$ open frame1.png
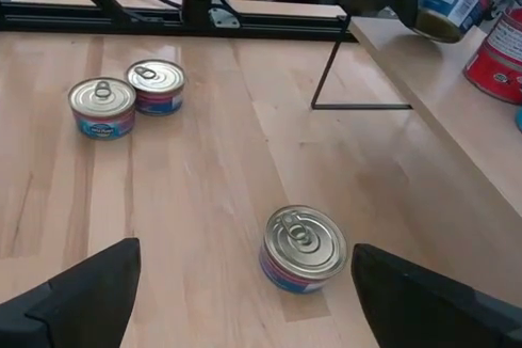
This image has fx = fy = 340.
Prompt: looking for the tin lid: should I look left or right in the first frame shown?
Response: left

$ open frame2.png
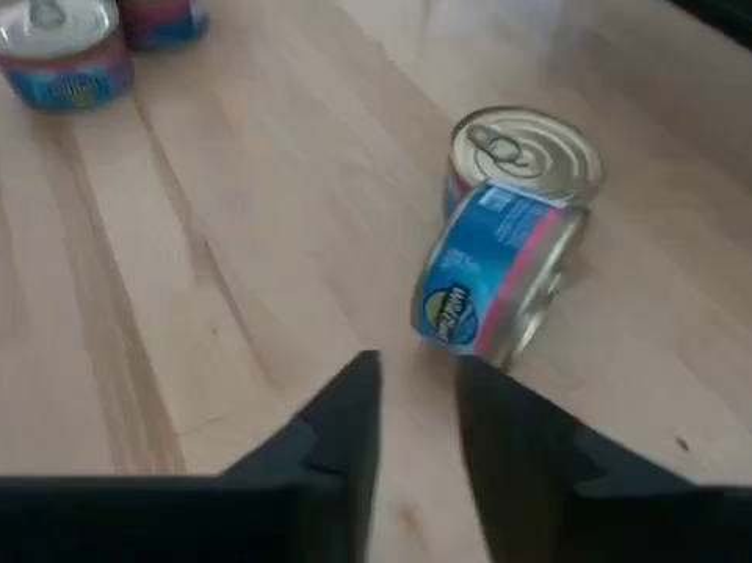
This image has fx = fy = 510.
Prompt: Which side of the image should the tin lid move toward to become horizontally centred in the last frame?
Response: left

